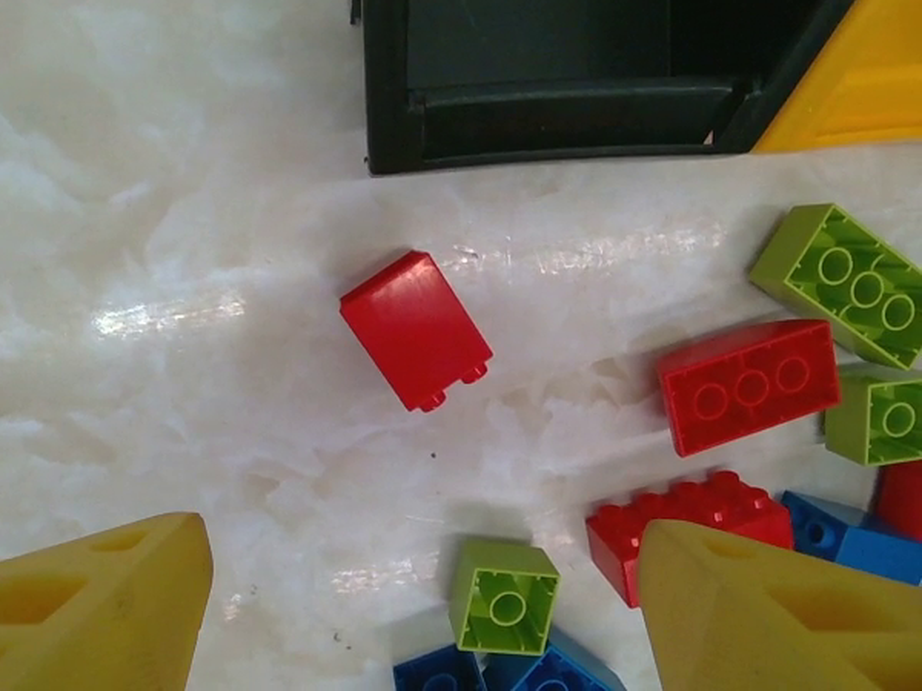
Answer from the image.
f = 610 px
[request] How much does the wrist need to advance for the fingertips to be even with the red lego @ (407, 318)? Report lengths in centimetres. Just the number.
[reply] 9.5
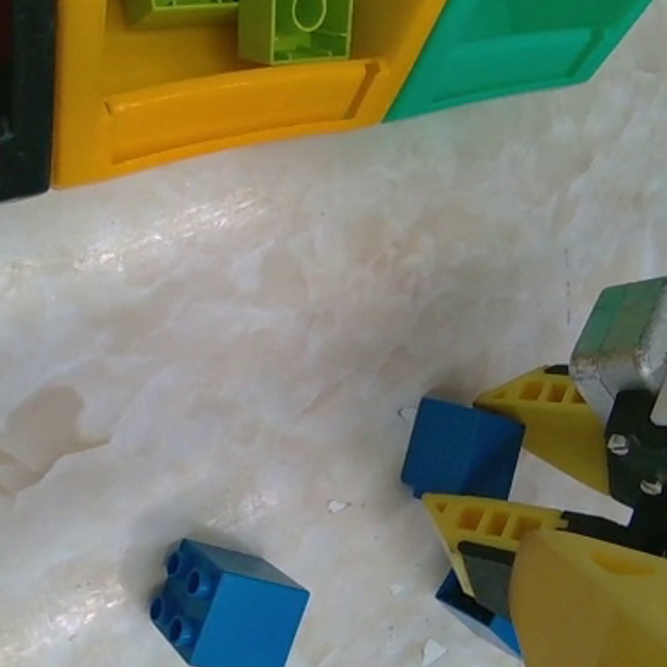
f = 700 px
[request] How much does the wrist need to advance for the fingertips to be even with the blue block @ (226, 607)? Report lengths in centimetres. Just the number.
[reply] 9.2
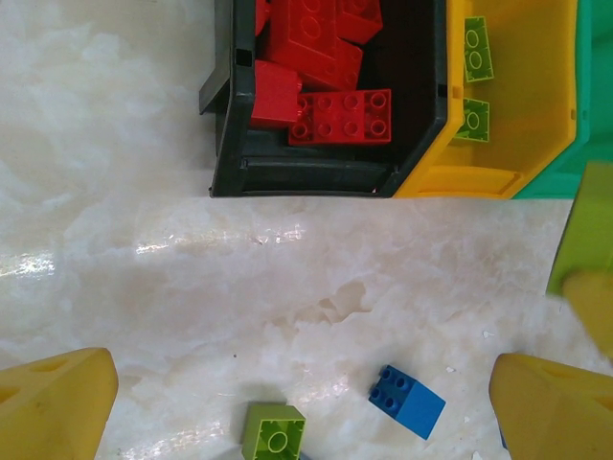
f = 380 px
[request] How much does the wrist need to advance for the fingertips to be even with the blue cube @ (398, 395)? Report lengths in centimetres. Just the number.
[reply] 12.3
